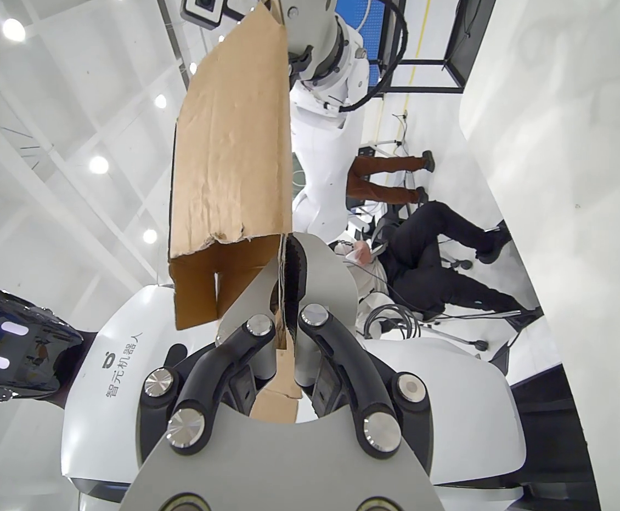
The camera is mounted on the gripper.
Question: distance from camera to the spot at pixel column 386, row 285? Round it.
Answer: Approx. 1.12 m

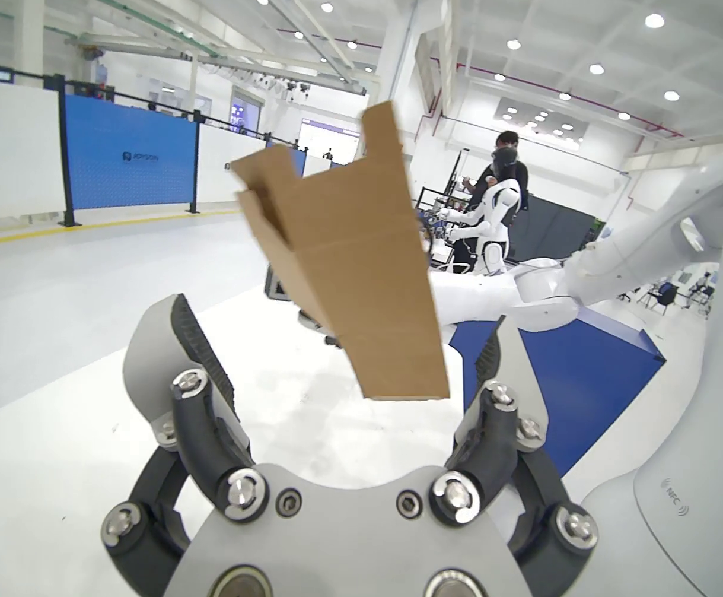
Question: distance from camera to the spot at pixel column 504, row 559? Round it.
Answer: Approx. 0.05 m

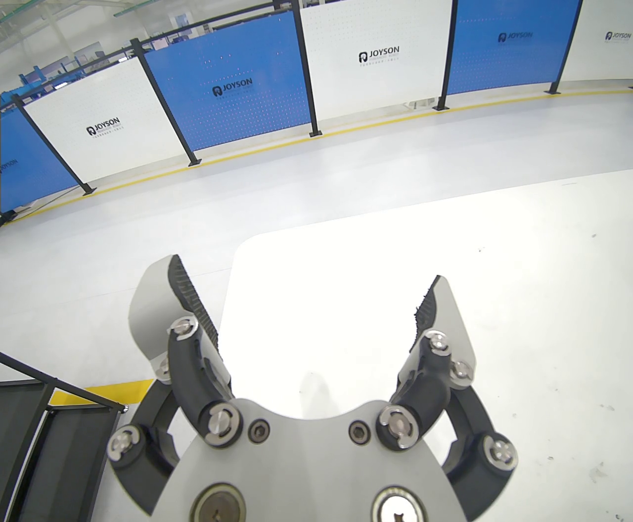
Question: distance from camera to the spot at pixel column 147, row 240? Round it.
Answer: Approx. 1.81 m

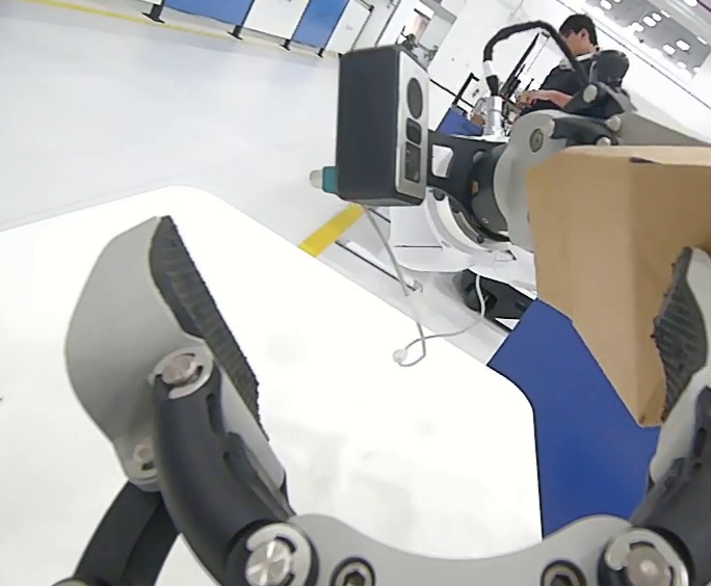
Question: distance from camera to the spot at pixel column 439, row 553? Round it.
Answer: Approx. 0.44 m

